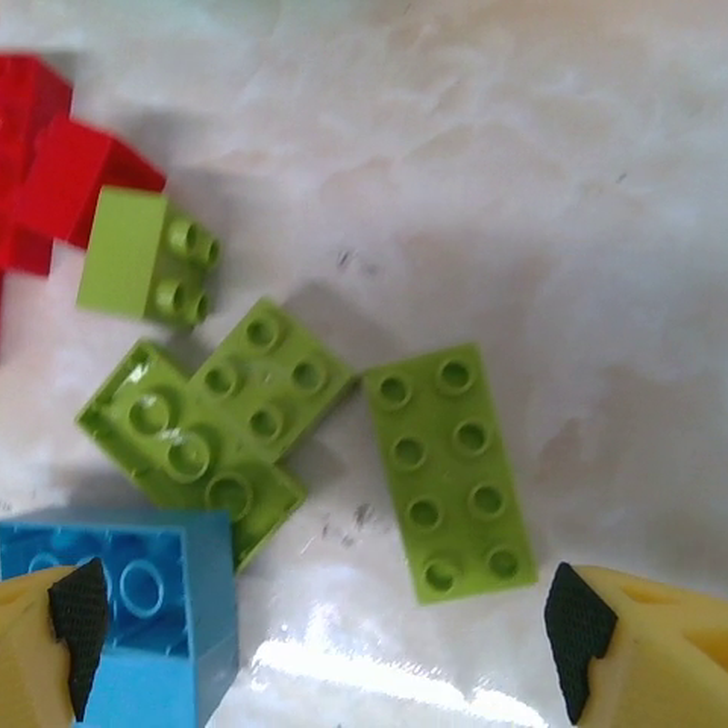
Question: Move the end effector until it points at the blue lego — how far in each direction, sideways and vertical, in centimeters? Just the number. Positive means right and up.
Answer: -3.6, -5.0

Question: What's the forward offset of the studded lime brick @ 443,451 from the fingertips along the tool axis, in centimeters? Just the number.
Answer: 6.1

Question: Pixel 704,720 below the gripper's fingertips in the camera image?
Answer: yes

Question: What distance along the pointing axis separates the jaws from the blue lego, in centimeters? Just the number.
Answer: 2.8

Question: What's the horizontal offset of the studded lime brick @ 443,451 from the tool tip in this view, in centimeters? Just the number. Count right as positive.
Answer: 3.1

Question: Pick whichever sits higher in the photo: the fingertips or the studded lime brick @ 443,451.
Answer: the studded lime brick @ 443,451

